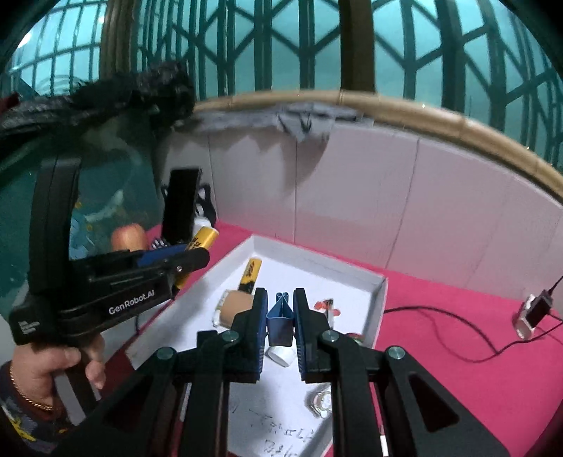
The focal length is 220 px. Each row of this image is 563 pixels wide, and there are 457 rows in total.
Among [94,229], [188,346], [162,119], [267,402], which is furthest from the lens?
[162,119]

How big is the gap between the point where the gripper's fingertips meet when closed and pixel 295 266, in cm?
25.8

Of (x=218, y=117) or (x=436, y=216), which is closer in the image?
(x=436, y=216)

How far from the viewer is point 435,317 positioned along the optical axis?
0.276m

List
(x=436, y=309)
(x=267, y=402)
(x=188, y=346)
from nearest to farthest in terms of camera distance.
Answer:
1. (x=267, y=402)
2. (x=188, y=346)
3. (x=436, y=309)

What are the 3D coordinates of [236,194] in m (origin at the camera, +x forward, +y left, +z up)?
(0.448, 0.091, 0.092)

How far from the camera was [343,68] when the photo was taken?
33.5 centimetres

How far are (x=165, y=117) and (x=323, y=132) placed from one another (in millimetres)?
370

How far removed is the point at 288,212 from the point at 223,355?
364 mm

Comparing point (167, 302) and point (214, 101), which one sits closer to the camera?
point (167, 302)

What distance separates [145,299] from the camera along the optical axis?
10.7 centimetres

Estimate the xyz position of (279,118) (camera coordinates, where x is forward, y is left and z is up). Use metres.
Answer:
(0.327, 0.000, 0.202)

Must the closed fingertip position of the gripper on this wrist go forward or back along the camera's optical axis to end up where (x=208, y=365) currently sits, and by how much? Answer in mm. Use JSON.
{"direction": "back", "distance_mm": 68}

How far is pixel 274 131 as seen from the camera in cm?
34.4

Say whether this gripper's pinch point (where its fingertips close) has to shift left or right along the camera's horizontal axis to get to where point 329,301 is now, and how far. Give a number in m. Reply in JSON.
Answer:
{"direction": "right", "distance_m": 0.075}

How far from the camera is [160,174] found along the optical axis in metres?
0.514

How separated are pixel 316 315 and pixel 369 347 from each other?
0.180 meters

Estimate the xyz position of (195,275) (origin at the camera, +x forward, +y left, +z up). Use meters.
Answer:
(0.369, 0.152, -0.068)

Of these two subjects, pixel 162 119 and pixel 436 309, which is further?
pixel 162 119

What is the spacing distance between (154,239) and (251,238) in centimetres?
19.4

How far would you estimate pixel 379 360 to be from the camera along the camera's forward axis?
66mm

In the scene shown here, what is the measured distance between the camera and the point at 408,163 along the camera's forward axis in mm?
277

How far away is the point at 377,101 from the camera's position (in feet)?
0.896

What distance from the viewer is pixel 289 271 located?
1.248ft

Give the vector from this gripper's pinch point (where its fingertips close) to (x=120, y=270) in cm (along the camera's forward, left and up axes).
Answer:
(2.6, 14.4, 0.7)

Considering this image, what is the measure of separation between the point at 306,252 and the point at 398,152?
222 mm

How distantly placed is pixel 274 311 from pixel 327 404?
0.528ft
